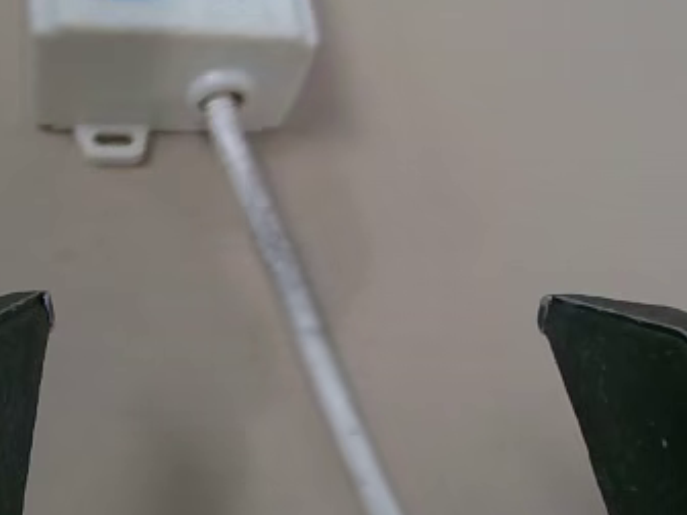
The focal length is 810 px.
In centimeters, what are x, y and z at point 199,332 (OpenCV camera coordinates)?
(-2.9, 1.5, 16.0)

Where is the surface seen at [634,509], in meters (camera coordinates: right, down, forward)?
(0.030, 0.026, 0.089)

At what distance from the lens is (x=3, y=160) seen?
0.533 ft

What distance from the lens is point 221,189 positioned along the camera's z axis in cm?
18.1

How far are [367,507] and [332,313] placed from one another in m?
0.038

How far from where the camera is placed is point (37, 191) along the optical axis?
16.2 centimetres

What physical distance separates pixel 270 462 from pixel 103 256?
0.174 feet

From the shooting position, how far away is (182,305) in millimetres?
162

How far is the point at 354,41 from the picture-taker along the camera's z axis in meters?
0.203

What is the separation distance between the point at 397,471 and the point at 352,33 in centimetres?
10.9

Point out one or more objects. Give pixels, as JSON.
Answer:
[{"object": "thin white cord", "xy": [297, 299]}]

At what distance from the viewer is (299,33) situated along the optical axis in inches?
6.45

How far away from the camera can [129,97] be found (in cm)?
16.5

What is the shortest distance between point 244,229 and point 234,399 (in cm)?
4.0

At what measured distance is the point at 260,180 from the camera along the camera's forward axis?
174 millimetres
